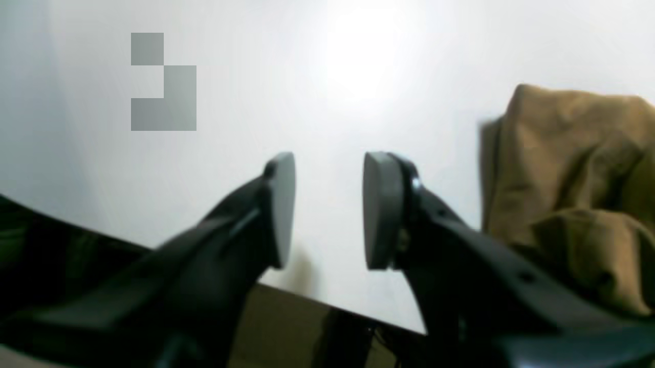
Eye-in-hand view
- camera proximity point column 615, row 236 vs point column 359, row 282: point column 615, row 236
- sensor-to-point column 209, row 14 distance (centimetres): 18
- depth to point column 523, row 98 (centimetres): 17
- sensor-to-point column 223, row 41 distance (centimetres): 18
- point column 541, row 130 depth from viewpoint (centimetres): 17
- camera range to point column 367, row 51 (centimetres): 19
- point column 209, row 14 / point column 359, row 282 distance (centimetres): 20
